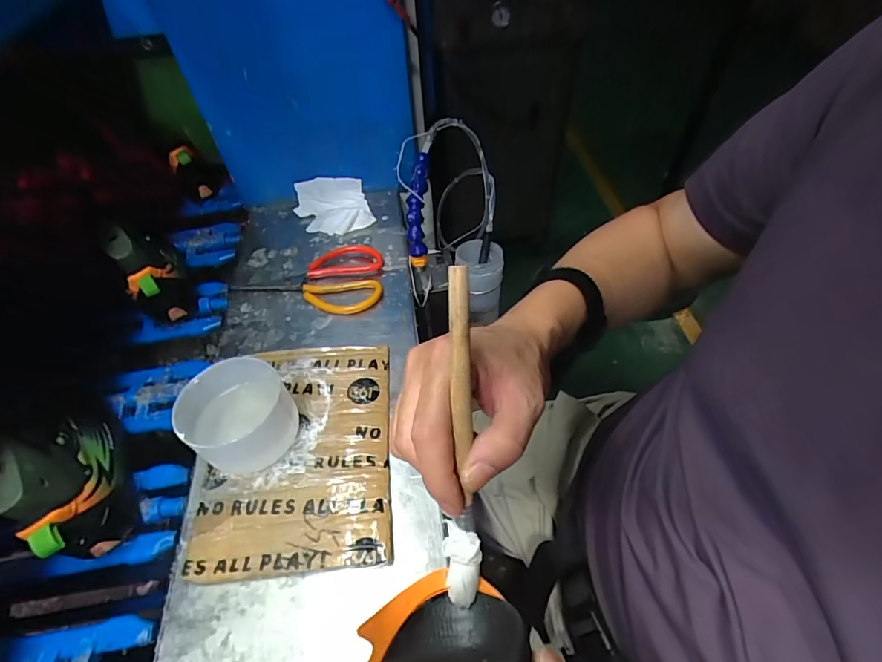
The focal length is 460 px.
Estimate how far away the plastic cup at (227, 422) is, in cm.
42.9
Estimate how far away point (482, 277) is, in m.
0.693
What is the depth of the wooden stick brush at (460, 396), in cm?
23.3
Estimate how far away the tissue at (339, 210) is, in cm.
69.4
